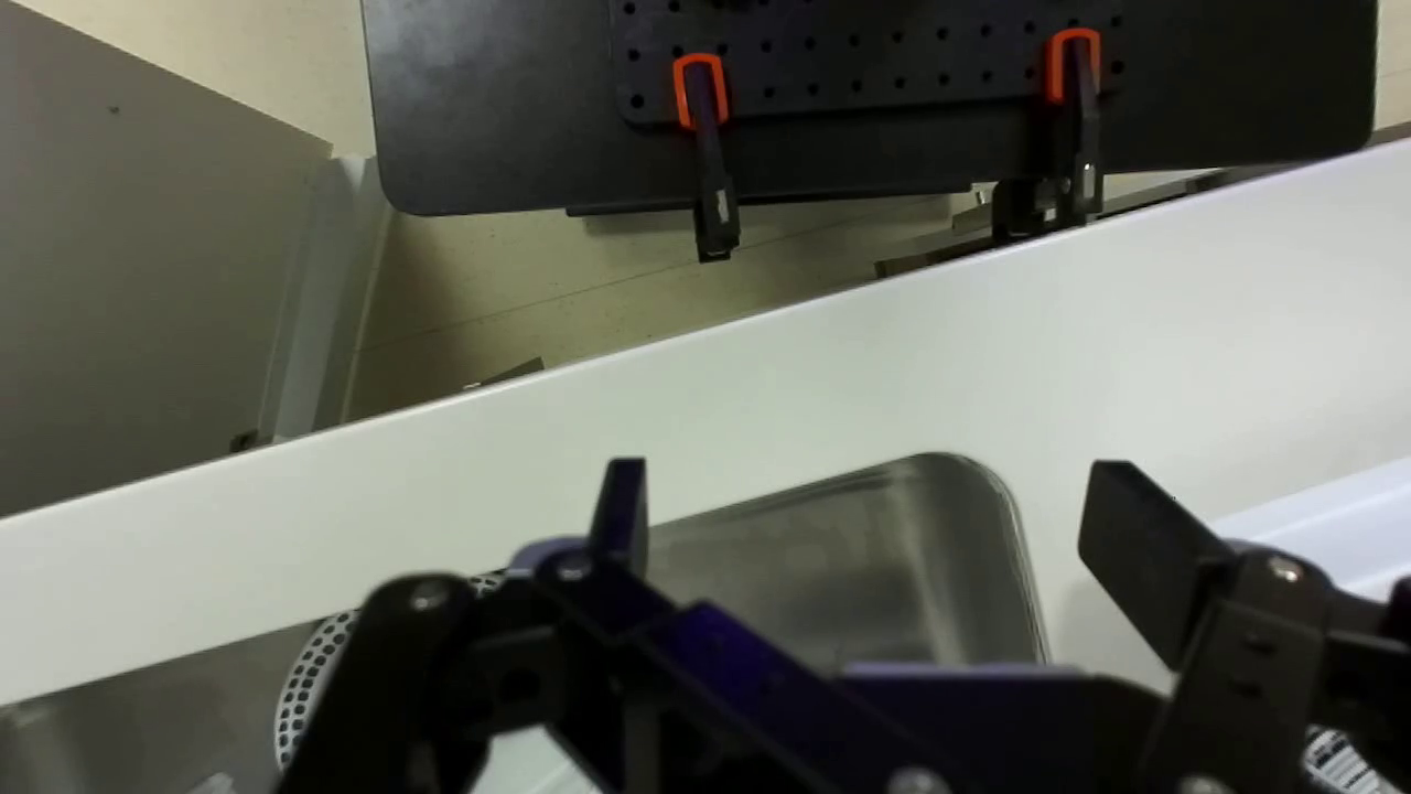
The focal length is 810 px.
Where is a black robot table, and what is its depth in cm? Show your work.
Pixel: (497, 145)
Edges: (375, 131), (1370, 131)
Apparent span = 1370 - 375 = 995 px
Physical span: about 61.1 cm
Depth = focal length * physical span / apparent span = 810 * 61.1 / 995 = 49.7 cm
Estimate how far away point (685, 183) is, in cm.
49.3
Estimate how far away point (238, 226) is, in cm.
99.4
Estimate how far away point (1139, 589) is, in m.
0.140
